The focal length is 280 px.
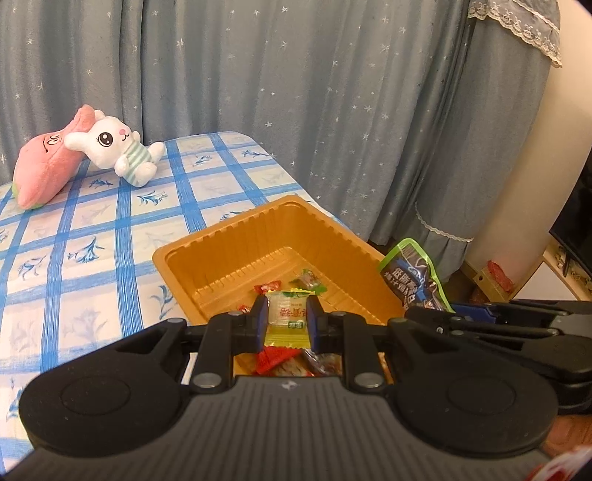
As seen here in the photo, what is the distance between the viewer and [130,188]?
46.9 centimetres

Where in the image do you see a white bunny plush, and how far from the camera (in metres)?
(111, 148), 0.391 metres

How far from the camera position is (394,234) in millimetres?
1559

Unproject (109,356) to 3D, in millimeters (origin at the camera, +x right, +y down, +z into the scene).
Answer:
(-51, 35, 61)

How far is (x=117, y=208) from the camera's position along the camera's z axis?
1.373 ft

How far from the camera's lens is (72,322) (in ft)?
0.818

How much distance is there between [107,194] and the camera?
0.447 m

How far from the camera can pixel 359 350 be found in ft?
0.242

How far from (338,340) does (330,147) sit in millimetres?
1060

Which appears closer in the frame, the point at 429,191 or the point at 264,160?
the point at 264,160

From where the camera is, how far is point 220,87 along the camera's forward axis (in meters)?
0.695

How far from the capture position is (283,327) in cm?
13.3

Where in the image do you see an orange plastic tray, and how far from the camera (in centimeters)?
[229, 236], 33.0 centimeters

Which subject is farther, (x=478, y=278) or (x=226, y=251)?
(x=478, y=278)

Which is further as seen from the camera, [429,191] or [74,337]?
[429,191]

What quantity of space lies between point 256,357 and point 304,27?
0.817 meters

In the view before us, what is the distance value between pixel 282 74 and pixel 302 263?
62.2 cm

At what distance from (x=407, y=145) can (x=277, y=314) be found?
4.187ft

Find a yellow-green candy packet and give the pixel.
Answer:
[287, 315]

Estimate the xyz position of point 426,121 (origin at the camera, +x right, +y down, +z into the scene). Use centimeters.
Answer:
(62.9, -51.1, 107.2)
